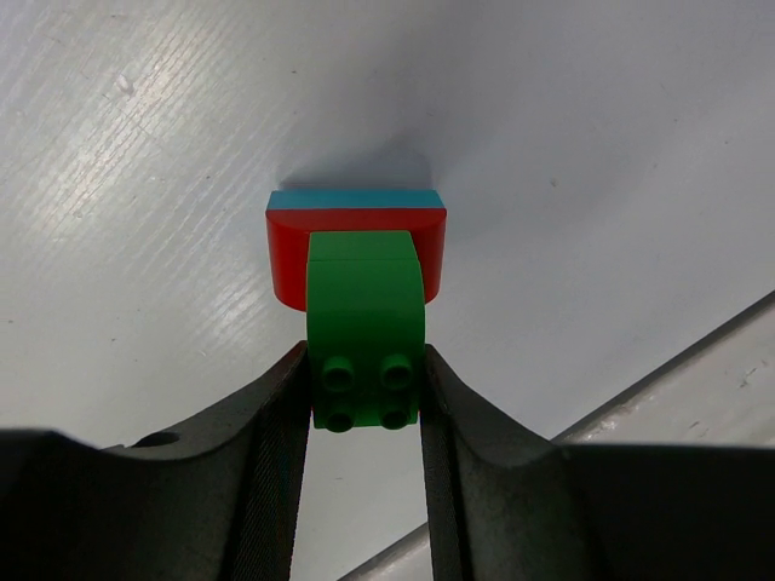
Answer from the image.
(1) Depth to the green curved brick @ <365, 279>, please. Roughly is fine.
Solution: 0.13m
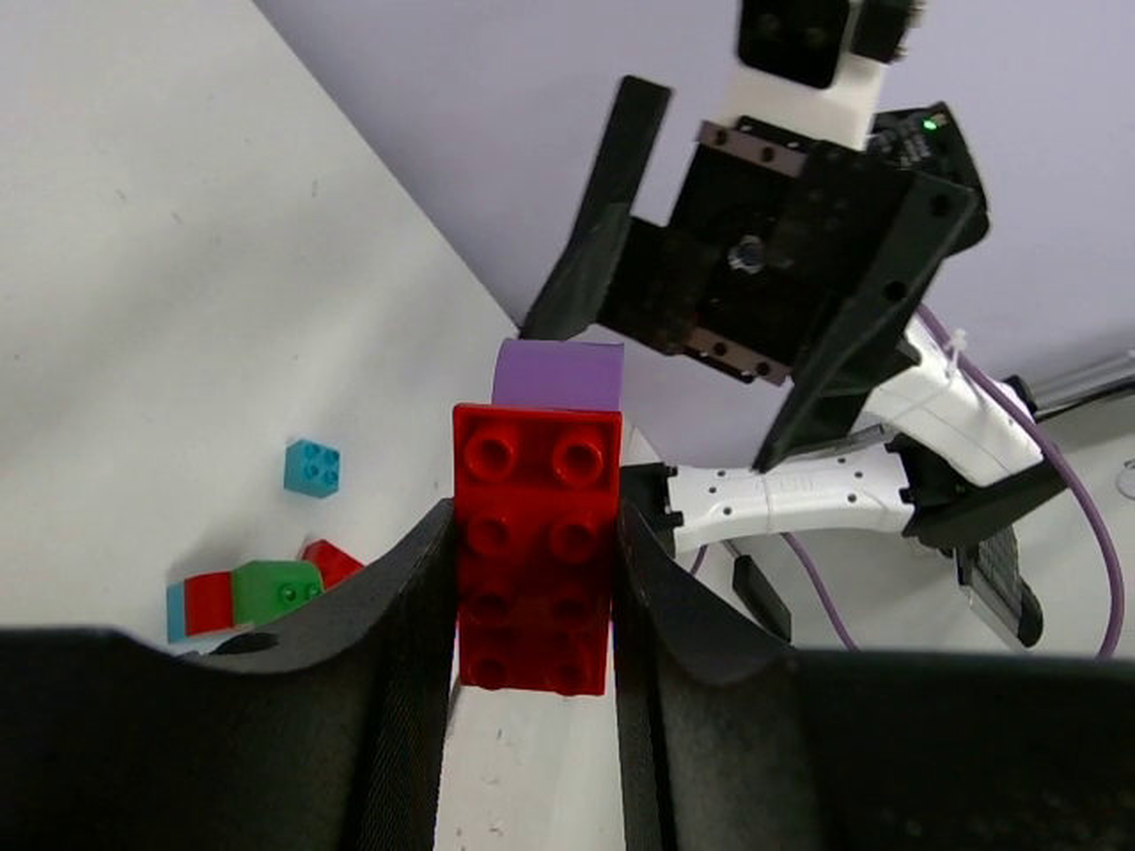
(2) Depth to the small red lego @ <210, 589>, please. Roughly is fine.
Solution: 0.38m
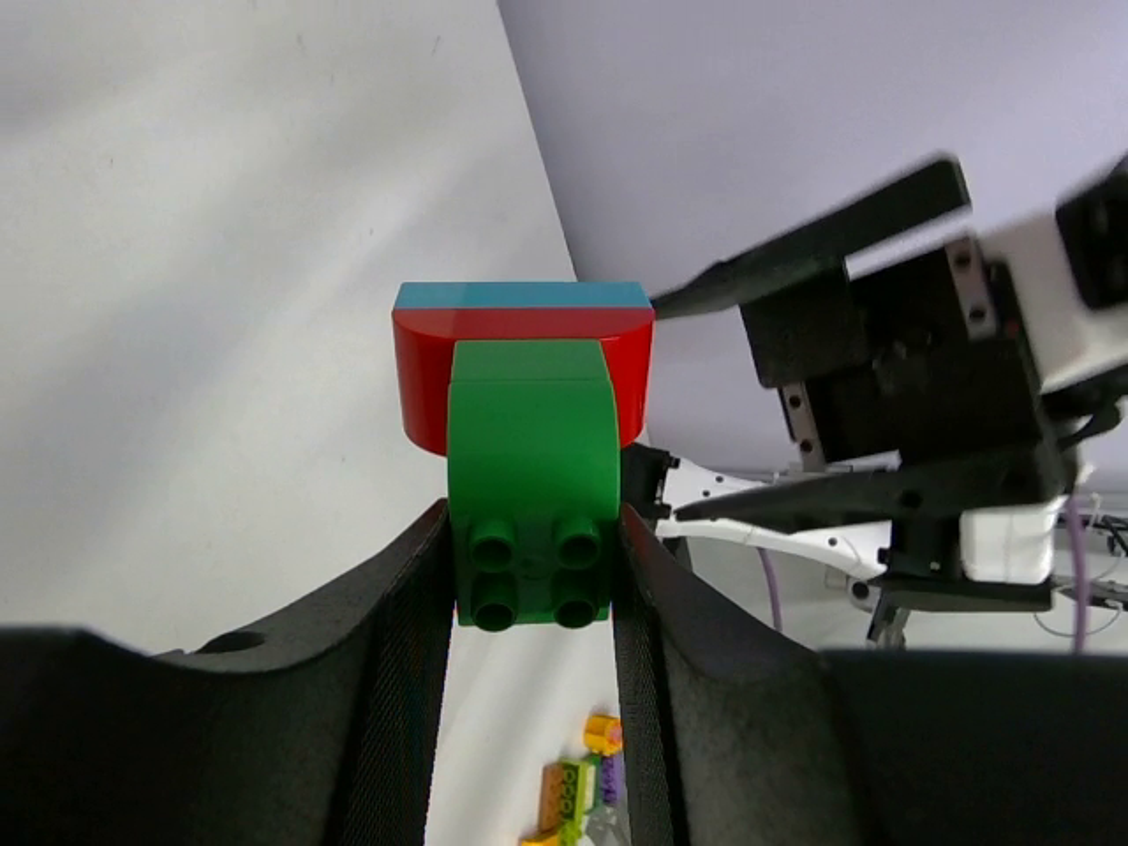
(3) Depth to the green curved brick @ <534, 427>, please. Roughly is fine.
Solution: 0.13m
